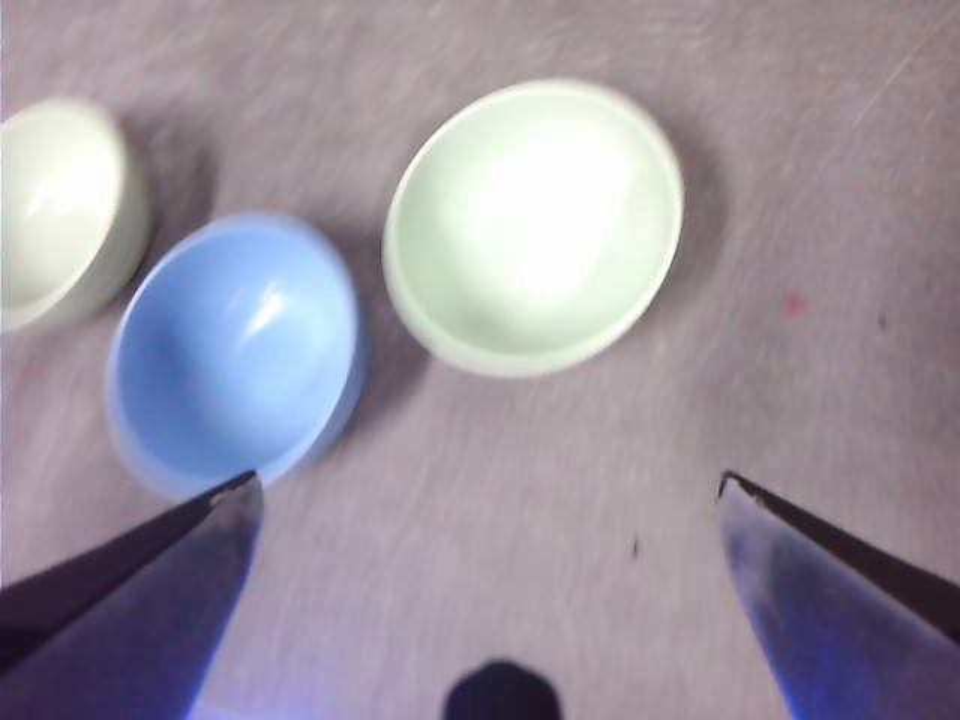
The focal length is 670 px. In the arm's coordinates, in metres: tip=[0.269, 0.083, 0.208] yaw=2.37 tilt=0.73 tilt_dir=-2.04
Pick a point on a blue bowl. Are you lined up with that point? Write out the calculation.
Blue bowl: pixel (234, 350)
Going straight down, the gripper lands at: (594, 545)
Gap right in the picture: about -0.201 m
Gap up in the picture: about 0.108 m
Picture right, in the arm's axes = (cos(yaw), sin(yaw)) = (cos(2.37), sin(2.37)) = (-0.717, 0.697)
Picture up, in the arm's axes = (-sin(yaw), cos(yaw)) = (-0.697, -0.717)
Move = gap right * picture right + gap up * picture up = -0.201 * (-0.717, 0.697) + 0.108 * (-0.697, -0.717) = (0.069, -0.218) m
Goal = tip + move = (0.269, 0.083) + (0.069, -0.218) = (0.338, -0.135) m
Length of the move = sqrt(0.069^2 + (-0.218)^2) = 0.229 m
Lined up (within 0.02 m)? 0.229 >= 0.02, so no
